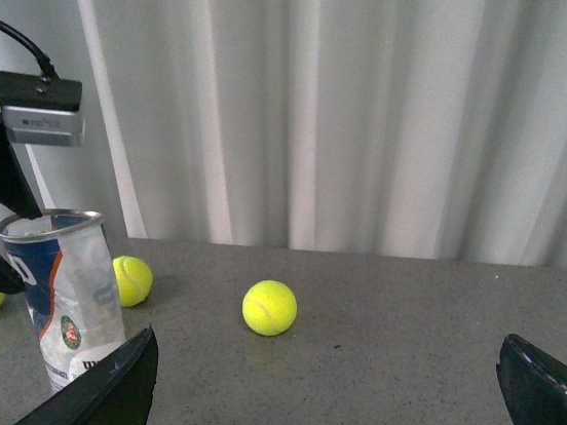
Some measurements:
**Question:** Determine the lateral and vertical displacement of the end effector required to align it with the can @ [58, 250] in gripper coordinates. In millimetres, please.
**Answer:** left 181mm; down 83mm

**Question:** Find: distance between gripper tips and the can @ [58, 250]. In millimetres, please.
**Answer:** 274mm

